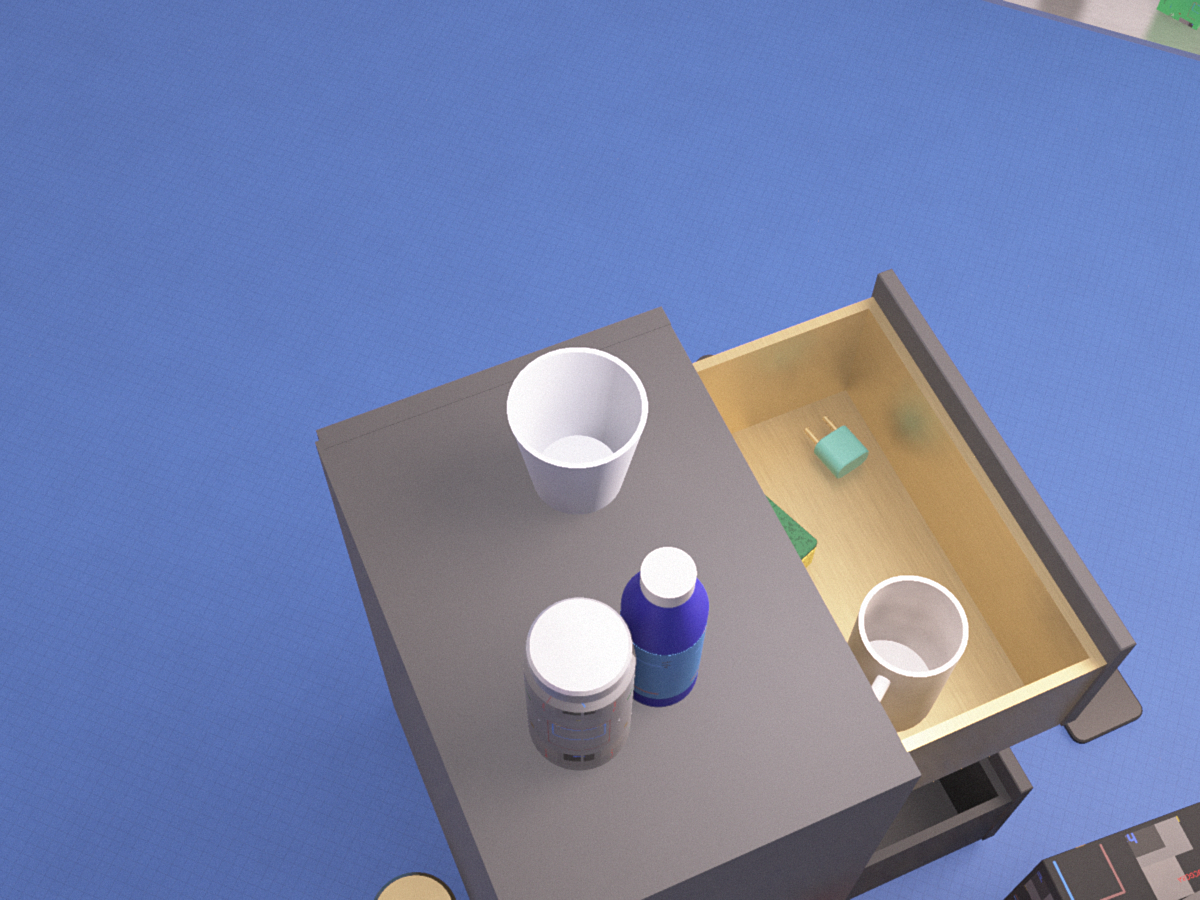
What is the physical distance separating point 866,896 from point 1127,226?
33.03 inches

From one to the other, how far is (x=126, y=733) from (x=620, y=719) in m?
0.752

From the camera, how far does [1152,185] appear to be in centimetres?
180.1

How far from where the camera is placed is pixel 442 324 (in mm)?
1695

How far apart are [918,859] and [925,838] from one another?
0.074 meters

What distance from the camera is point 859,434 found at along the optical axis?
1231 mm

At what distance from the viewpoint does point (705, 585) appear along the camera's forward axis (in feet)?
3.243

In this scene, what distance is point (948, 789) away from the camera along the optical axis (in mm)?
1414

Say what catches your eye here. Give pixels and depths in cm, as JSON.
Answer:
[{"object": "charger", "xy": [839, 449], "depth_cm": 120.0}, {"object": "cup", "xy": [577, 426], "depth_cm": 103.0}]

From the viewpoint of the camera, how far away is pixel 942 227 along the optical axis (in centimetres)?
176.8

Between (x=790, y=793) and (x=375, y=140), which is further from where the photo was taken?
(x=375, y=140)

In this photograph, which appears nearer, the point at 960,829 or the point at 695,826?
the point at 695,826

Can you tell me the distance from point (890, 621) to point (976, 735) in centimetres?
11.3

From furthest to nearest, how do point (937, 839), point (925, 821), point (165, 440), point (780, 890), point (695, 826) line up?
point (165, 440), point (925, 821), point (937, 839), point (780, 890), point (695, 826)

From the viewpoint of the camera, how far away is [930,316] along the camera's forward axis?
1707mm

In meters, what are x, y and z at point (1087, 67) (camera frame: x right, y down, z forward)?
(0.594, -0.466, 1.891)

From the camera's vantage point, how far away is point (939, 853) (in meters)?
1.372

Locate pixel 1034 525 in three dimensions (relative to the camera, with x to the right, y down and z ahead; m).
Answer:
(0.291, 0.051, 1.041)
